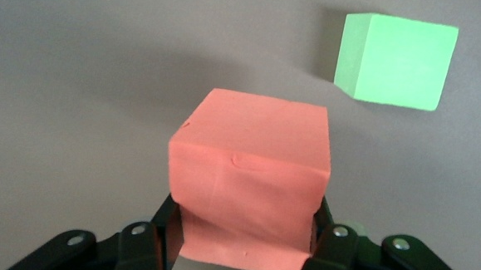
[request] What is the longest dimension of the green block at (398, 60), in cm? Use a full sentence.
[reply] At full length, the green block at (398, 60) measures close to 8.9 cm.
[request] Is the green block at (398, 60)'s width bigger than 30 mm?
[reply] yes
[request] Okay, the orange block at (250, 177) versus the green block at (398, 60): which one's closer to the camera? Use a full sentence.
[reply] Of the orange block at (250, 177) and the green block at (398, 60), the shallower in depth is the orange block.
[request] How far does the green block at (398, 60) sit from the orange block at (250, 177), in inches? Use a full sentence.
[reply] The straight-line distance between the orange block at (250, 177) and the green block at (398, 60) is 5.5 in.
